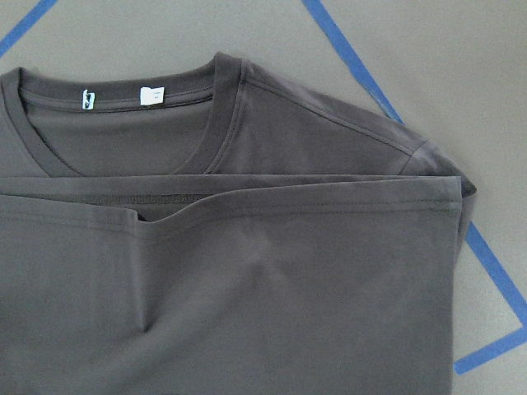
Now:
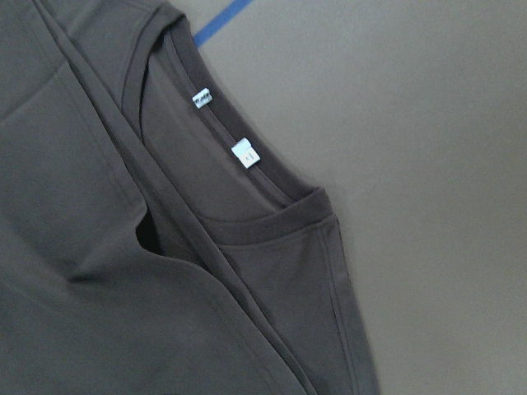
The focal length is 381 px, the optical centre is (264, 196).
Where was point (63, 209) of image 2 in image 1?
out of view
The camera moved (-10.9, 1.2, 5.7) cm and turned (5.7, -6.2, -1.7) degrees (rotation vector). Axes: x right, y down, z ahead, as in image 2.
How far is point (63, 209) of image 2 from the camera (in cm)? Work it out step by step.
Match in image 1: out of view, so can't triangulate
Depth ≈ 31.1 cm
